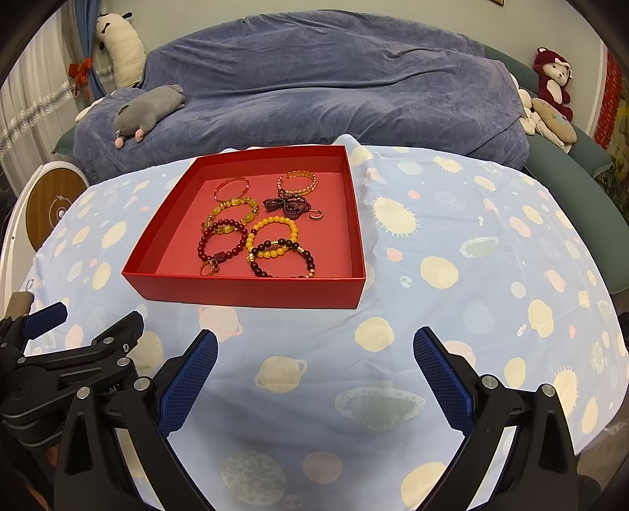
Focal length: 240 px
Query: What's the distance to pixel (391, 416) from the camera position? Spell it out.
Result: sixteen centimetres
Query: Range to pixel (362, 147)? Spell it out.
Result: thirty-eight centimetres
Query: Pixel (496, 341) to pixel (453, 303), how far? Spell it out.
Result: seven centimetres
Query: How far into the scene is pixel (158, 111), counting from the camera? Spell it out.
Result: seventy-nine centimetres
